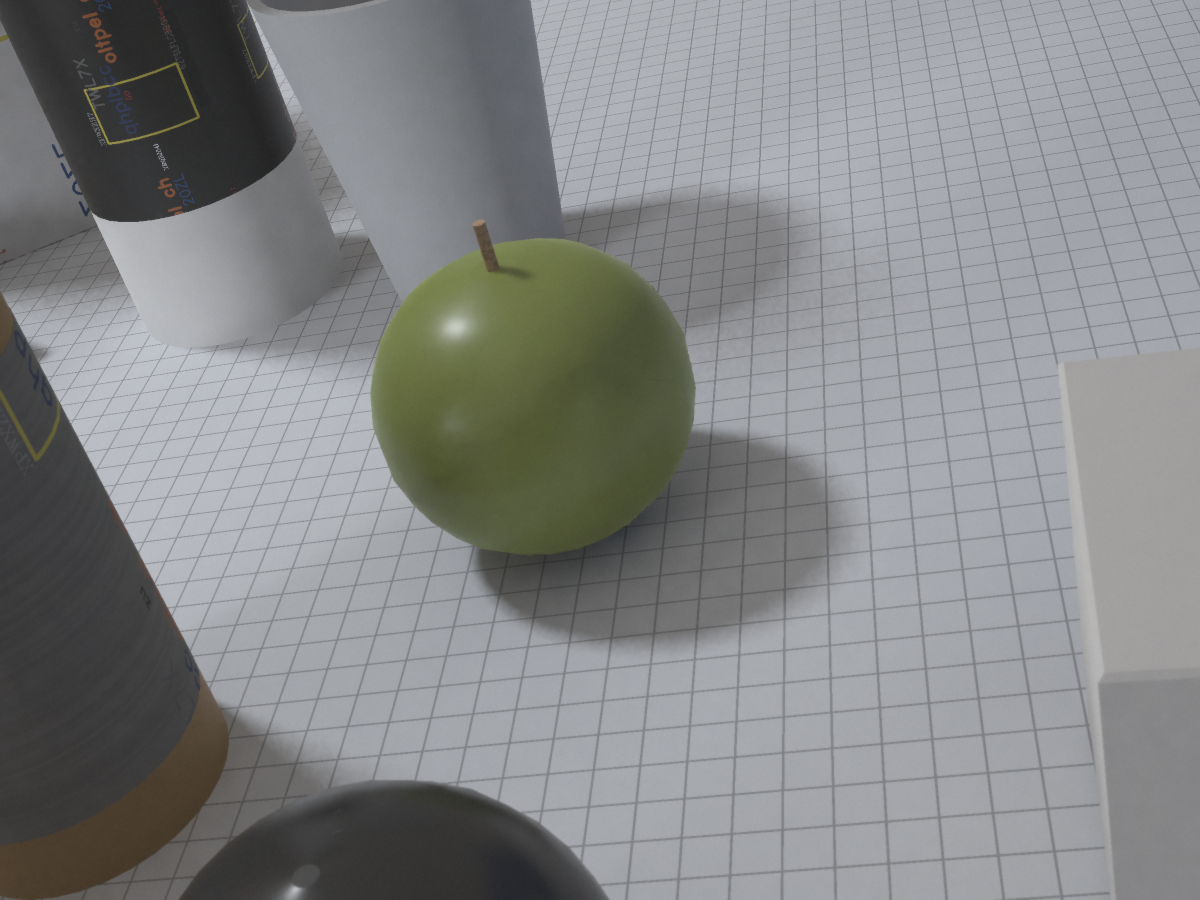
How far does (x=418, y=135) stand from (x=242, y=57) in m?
0.061

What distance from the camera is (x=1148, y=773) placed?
7.20 inches

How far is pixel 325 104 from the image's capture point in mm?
387

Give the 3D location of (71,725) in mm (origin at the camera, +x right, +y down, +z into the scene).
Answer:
(-89, 46, 269)

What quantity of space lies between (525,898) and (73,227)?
15.59 inches

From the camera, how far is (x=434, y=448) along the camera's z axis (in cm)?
29.9

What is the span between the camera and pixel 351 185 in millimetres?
407

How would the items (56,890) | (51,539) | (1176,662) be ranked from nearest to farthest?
(1176,662) < (51,539) < (56,890)

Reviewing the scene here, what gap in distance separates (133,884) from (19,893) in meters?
0.021

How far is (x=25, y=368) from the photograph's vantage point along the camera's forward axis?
0.839ft

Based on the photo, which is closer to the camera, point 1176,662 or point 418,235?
point 1176,662

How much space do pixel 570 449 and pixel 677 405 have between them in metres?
0.026

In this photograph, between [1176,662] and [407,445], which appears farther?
[407,445]

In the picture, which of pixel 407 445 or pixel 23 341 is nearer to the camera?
pixel 23 341

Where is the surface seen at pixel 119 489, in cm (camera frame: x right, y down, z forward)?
(-11.8, 1.0, 39.2)

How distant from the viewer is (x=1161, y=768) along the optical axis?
18.2 cm

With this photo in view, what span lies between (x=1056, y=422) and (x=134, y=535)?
8.23 inches

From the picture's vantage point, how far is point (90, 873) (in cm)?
28.3

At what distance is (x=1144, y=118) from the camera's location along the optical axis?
420 mm

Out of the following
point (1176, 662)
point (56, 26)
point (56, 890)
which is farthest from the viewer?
point (56, 26)

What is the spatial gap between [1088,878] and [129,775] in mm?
160

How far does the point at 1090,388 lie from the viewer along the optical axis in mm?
217

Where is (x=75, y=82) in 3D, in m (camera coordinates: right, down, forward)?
(-0.131, -0.091, 0.398)
